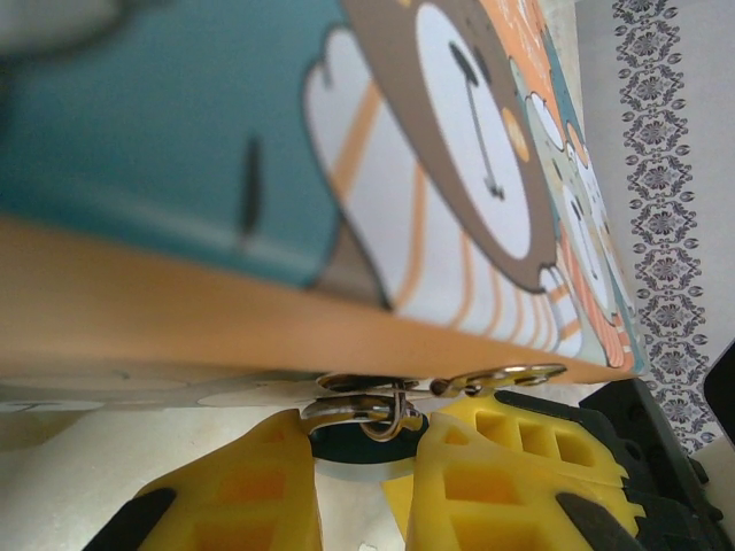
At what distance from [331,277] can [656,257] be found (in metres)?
0.663

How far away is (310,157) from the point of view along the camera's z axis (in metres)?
0.042

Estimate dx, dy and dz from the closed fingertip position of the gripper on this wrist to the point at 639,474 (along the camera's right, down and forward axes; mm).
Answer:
(86, 26, 45)

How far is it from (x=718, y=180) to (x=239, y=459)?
2.197ft

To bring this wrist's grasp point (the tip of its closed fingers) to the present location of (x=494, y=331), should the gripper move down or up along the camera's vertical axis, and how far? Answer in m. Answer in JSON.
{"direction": "up", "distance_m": 0.028}

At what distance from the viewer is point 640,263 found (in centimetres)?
58.8

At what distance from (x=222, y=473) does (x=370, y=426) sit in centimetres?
2.8

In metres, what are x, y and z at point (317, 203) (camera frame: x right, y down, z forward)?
(-0.004, -0.007, 0.041)

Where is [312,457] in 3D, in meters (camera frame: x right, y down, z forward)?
(-0.008, 0.029, 0.073)

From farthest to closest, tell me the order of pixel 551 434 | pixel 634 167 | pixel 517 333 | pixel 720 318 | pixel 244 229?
pixel 634 167 > pixel 720 318 > pixel 551 434 > pixel 517 333 > pixel 244 229

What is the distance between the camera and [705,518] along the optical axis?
136mm

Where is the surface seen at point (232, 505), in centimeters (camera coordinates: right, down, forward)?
(-1.7, 3.0, 6.0)

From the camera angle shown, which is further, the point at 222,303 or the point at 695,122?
the point at 695,122

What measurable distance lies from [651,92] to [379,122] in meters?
0.693

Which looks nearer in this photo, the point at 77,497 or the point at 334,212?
the point at 334,212

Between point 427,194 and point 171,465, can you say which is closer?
point 427,194

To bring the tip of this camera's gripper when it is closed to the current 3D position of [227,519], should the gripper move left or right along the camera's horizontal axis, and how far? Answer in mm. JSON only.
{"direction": "left", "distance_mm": 18}

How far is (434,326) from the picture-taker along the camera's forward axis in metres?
0.051

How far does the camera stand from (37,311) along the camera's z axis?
37 mm

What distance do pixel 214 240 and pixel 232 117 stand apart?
0.011 m

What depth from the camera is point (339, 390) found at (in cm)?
8.3

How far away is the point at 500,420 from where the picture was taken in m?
0.134

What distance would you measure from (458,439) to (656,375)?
2.031 ft

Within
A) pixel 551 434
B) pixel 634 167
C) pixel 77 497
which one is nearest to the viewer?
pixel 77 497

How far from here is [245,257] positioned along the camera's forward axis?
0.035 metres

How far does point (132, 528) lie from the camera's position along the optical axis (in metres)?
0.055

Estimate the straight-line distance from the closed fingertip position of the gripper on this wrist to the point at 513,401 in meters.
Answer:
0.065
